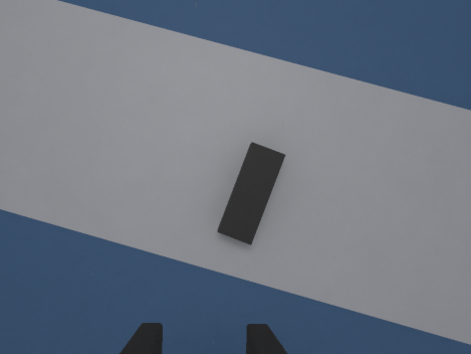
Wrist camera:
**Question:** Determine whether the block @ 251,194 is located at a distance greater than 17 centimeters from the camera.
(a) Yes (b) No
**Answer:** a

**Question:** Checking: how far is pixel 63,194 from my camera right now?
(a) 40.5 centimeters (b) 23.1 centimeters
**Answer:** a

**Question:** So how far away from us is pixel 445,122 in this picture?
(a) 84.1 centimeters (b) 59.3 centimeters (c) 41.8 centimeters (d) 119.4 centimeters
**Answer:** c

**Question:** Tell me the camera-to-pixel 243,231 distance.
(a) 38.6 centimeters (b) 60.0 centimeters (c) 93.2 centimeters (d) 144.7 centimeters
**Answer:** a

